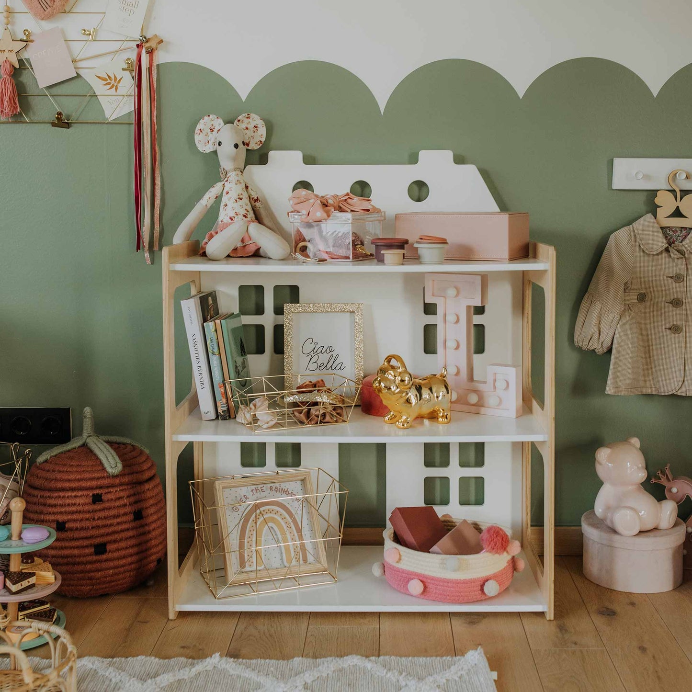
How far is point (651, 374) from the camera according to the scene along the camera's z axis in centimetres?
199

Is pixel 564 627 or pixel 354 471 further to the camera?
pixel 354 471

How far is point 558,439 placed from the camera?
81.2 inches

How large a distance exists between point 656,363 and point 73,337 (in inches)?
59.7

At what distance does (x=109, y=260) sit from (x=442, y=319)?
87 centimetres

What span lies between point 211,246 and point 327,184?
362mm

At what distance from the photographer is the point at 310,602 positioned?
5.82 ft

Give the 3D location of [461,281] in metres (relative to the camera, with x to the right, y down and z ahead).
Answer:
(0.29, -0.16, 1.93)

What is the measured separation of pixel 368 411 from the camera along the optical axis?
1914 millimetres

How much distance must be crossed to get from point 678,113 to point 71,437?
177 cm

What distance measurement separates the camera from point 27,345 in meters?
2.06

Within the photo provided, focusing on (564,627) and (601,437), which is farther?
(601,437)

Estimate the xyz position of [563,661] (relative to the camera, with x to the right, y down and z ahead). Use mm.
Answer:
(445, 646, 1593)

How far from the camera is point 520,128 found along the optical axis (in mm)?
1942

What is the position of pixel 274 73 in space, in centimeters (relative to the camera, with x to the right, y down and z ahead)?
(-18, -68, 194)

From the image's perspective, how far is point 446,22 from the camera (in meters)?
1.91

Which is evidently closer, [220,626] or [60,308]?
[220,626]

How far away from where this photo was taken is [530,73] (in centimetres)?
192

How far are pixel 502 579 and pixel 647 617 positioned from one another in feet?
1.11

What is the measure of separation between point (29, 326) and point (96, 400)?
0.86 feet

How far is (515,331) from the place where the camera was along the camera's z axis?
78.9 inches
